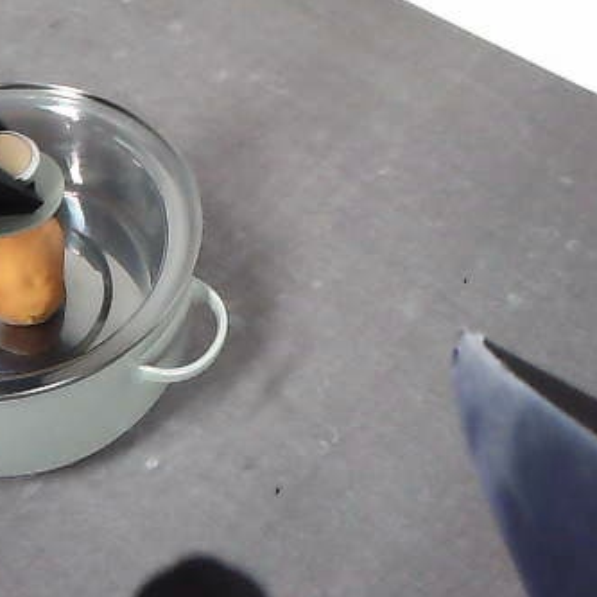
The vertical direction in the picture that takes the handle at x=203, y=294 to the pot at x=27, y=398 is down.
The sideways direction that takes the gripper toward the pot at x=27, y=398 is left.
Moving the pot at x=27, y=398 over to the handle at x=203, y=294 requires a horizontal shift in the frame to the right.
